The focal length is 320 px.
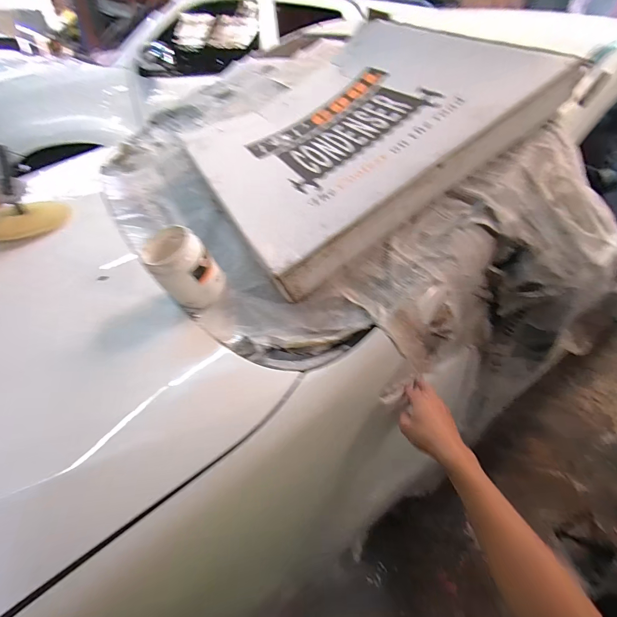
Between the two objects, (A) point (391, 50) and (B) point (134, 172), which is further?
(B) point (134, 172)

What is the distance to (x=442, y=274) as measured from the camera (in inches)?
22.02

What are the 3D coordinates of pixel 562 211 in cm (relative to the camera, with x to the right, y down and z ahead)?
(47.0, -17.9, 59.0)

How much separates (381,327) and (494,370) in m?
0.34

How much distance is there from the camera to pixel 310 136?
833 mm

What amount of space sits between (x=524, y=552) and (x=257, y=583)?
0.49 meters

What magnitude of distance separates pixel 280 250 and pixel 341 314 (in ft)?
0.54

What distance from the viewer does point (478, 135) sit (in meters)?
0.57

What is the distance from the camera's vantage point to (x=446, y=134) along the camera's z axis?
2.087 ft

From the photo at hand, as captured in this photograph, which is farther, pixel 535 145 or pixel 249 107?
pixel 249 107

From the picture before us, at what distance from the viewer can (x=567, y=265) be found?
57.3 cm

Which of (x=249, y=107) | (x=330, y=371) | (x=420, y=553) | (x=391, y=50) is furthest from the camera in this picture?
(x=420, y=553)

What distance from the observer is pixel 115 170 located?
1.19 m

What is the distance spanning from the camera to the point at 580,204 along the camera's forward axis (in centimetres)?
60.5

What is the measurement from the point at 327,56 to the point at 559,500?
2.12m

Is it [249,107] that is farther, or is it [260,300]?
[249,107]

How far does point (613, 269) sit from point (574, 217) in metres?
0.12

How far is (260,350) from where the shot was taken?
55.2 cm

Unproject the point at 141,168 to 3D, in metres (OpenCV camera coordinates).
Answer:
(-0.587, -0.492, 1.125)

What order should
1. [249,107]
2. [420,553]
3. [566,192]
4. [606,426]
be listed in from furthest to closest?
[606,426]
[420,553]
[249,107]
[566,192]

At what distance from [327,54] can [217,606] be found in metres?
1.55

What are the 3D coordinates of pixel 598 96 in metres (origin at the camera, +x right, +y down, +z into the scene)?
(0.633, -0.464, 0.698)

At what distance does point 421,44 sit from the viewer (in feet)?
2.76
